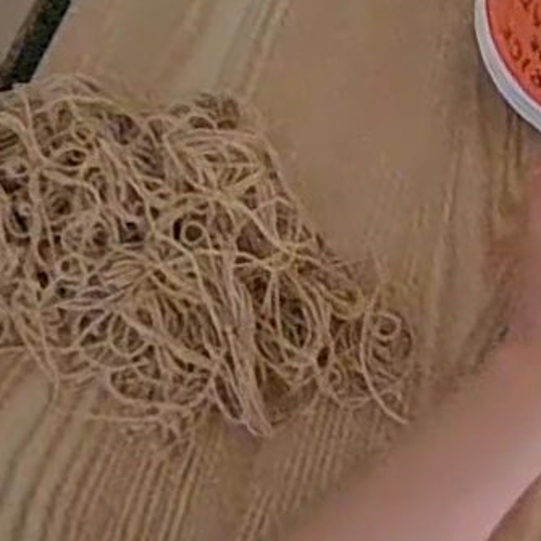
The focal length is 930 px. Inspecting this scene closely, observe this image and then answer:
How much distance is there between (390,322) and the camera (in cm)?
45.9

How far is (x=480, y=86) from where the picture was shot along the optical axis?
53.3 centimetres

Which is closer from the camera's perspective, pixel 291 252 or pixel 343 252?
pixel 291 252

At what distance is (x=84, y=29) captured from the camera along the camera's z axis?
0.57 metres

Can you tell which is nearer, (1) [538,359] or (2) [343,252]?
(1) [538,359]

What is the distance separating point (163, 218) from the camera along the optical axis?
0.46 meters

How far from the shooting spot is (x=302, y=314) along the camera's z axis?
452mm

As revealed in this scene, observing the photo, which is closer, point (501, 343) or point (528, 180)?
point (501, 343)

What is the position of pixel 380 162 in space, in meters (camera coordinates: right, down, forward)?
(0.064, -0.063, 0.528)

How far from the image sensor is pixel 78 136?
480 mm

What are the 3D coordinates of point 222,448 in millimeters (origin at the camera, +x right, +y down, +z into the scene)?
(-22, 83, 448)

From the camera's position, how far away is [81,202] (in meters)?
0.47

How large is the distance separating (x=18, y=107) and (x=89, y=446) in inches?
6.94

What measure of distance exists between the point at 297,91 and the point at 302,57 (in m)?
0.02

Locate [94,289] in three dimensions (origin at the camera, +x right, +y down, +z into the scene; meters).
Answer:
(-0.084, 0.009, 0.463)

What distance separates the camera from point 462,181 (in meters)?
0.52

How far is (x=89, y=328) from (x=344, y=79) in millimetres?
211

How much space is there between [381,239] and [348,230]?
1.9 centimetres

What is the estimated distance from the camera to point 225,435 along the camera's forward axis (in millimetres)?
449

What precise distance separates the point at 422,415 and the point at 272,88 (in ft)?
0.71

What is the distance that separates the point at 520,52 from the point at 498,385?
171 millimetres
